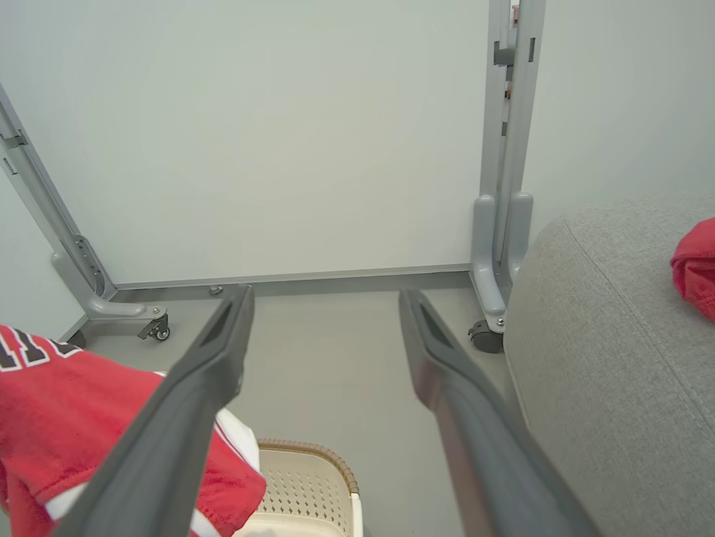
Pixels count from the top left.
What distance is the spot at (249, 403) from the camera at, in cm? Approximately 67 centimetres.
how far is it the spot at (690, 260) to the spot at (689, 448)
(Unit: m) I'd say 0.13 metres.
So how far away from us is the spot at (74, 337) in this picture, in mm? Maybe 816 millimetres.
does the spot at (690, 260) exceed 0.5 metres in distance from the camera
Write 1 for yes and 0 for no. 0
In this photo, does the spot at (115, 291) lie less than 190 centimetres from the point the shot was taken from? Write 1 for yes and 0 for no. 1
